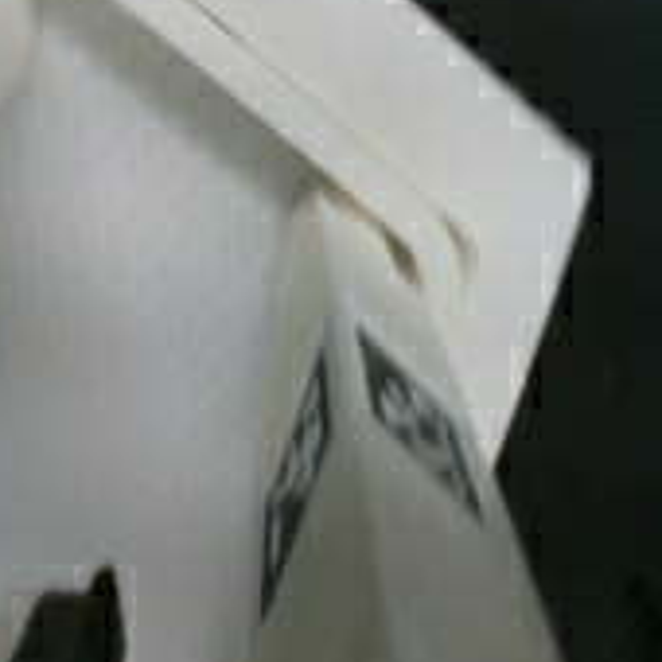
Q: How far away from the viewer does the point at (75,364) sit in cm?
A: In camera coordinates, the point at (75,364) has a depth of 17.9 cm.
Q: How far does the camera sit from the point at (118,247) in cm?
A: By my estimate, the point at (118,247) is 17.3 cm from the camera.
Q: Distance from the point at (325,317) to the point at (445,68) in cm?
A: The point at (445,68) and the point at (325,317) are 6.2 cm apart.
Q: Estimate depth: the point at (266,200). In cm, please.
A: The point at (266,200) has a depth from the camera of 17.3 cm.
